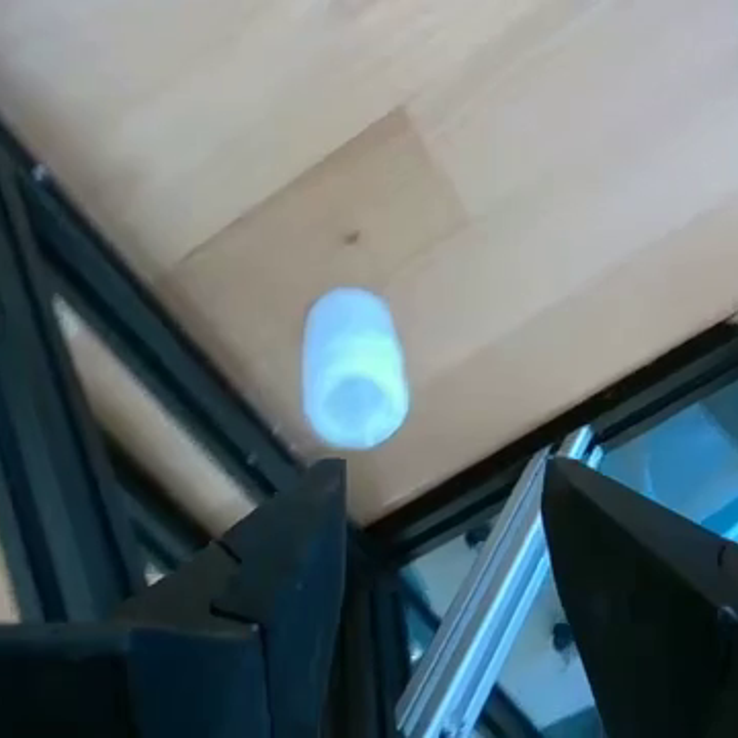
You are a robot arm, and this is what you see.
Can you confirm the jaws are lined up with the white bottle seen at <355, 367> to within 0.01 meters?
no
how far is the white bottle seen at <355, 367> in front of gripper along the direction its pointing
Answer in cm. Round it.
About 9 centimeters.
